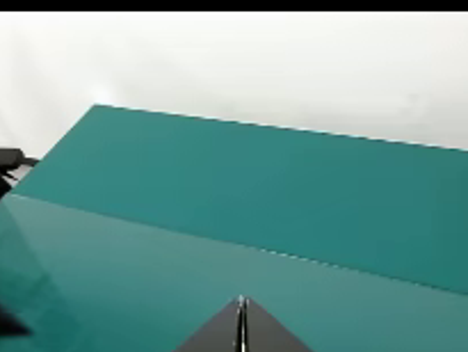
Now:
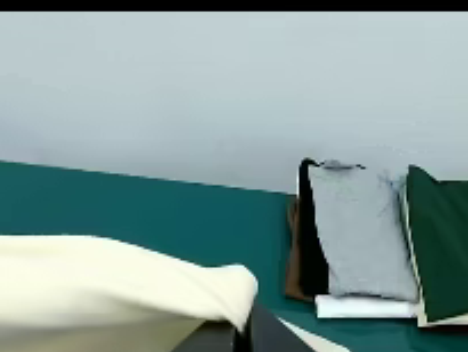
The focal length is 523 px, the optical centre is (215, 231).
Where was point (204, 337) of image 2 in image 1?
on the gripper
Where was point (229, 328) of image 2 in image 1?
on the gripper
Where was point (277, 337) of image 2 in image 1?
on the gripper
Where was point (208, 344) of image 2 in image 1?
on the gripper
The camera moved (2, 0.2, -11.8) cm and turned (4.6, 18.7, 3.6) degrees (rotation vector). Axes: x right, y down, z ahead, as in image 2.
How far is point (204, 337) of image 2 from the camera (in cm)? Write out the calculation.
Same point in image 1: it moves with the camera, so can't triangulate
Depth by eye ≈ 13.3 cm
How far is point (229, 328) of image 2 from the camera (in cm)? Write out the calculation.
Same point in image 1: it moves with the camera, so can't triangulate
Depth by eye ≈ 14.2 cm
